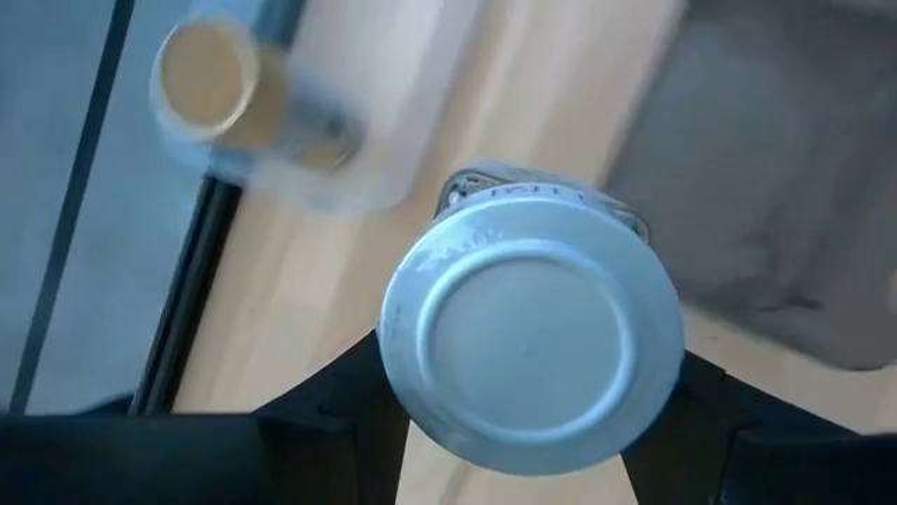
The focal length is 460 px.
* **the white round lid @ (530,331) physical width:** 5 cm
